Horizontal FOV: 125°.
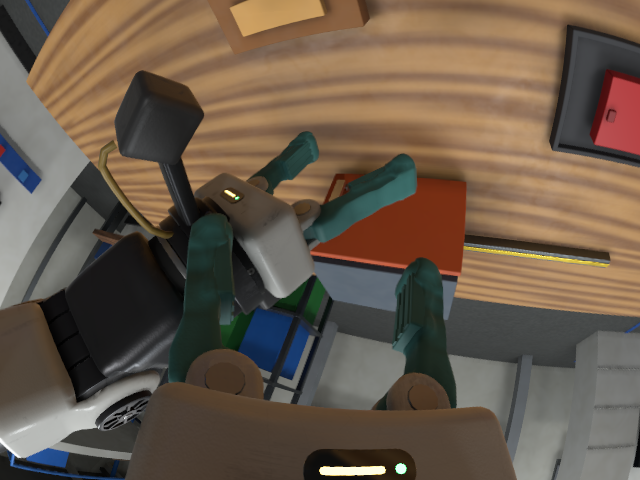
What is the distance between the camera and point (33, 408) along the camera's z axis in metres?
0.059

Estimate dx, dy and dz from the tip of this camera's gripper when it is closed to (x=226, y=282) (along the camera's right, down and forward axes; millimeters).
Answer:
(-28, 6, -38)

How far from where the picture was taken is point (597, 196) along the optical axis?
1.050 ft

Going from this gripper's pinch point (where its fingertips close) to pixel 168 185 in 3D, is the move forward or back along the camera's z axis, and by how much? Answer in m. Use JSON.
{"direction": "back", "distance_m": 0.019}

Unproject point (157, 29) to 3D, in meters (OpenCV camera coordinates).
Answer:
(-0.265, -0.343, 0.339)

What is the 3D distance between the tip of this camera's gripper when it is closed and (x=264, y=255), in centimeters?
2.4

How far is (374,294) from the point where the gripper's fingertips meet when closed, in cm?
36.1

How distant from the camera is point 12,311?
0.250ft

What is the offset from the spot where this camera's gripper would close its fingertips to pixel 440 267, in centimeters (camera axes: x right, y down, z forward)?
(15.4, 2.8, 22.9)

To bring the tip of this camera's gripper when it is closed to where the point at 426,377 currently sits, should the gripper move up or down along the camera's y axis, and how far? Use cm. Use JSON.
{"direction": "down", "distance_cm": 3.1}

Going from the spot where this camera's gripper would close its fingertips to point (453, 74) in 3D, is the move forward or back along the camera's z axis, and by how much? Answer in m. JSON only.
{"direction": "forward", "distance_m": 0.168}

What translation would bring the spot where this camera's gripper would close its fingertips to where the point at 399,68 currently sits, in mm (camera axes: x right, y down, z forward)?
(99, -221, 190)

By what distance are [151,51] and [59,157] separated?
2785 millimetres

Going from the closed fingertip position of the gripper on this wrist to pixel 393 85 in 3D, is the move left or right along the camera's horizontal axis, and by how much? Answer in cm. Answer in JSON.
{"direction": "right", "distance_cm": 9.6}

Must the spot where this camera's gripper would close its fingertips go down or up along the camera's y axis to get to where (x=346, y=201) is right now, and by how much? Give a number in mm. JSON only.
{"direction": "up", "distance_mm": 26}

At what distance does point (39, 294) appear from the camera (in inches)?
140.48

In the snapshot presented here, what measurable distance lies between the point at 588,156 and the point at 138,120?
463 mm

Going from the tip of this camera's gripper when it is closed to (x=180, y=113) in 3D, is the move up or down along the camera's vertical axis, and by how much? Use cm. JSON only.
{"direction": "up", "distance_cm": 4.6}

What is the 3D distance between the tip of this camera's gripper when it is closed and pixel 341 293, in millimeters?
397

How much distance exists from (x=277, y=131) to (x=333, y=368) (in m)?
5.147
